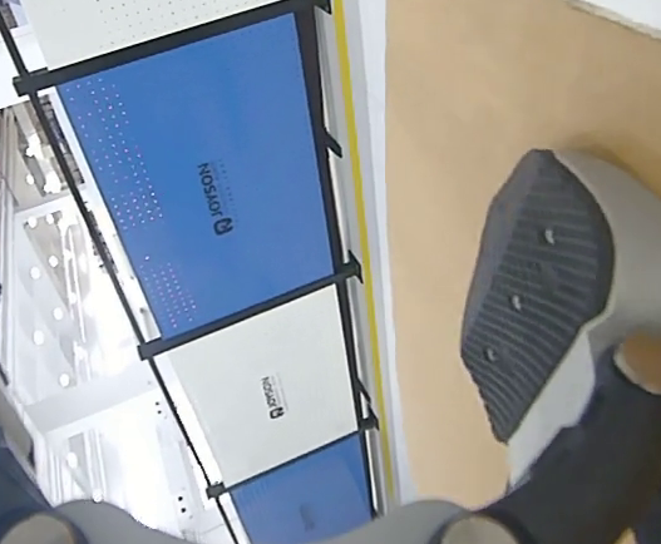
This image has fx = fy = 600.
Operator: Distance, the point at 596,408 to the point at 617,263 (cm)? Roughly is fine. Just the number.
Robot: 2
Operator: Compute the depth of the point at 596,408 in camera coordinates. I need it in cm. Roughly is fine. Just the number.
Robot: 8
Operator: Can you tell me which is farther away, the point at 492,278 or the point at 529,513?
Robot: point at 492,278
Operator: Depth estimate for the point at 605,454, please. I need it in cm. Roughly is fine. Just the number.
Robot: 7
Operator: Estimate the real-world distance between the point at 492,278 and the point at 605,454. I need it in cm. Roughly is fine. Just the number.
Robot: 4
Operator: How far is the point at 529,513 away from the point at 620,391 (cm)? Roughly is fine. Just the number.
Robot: 2
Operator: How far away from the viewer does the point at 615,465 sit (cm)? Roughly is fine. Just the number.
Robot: 7
